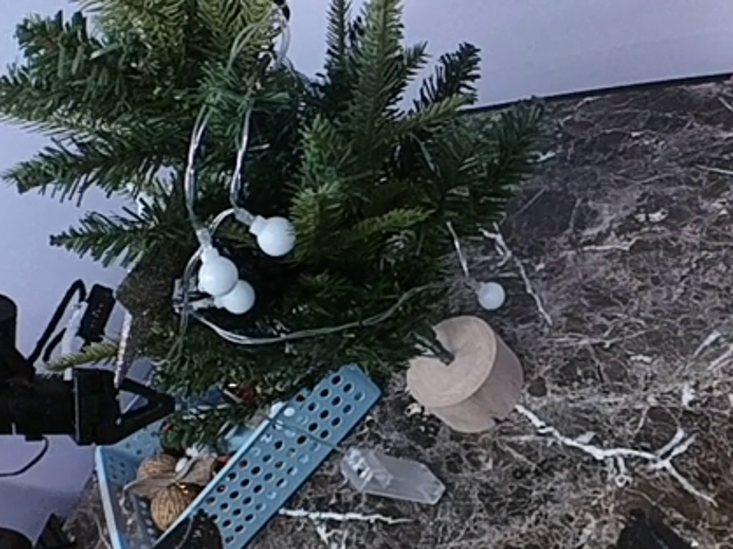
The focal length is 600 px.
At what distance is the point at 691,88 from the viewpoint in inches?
19.80

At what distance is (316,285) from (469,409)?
0.199m

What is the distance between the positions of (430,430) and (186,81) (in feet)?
1.085

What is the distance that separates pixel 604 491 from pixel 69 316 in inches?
18.60

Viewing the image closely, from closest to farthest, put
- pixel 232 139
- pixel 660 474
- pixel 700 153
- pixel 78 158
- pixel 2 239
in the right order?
pixel 232 139, pixel 78 158, pixel 660 474, pixel 700 153, pixel 2 239

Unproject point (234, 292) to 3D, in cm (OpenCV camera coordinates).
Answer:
(-5.4, 0.7, 24.3)

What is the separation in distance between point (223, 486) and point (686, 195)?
1.481 ft

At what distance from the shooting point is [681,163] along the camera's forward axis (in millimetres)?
461

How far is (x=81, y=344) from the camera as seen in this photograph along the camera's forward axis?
50.2 cm

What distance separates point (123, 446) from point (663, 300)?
1.875ft

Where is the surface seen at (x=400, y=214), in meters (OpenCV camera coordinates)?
(0.015, -0.026, 0.257)

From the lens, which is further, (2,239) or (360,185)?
(2,239)

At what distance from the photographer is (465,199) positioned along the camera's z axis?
0.322 m

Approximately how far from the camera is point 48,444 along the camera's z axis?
778mm

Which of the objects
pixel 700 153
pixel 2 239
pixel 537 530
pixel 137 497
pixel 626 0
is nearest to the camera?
pixel 537 530

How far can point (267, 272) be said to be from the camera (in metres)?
0.265

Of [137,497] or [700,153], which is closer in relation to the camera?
[700,153]

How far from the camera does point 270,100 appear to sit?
8.51 inches

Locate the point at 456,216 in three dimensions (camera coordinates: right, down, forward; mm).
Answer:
(49, -31, 323)

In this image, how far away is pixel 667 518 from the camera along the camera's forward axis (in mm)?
311

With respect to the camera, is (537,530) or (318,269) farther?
(537,530)

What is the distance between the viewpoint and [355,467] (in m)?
0.394

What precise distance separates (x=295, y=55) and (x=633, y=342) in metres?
0.643
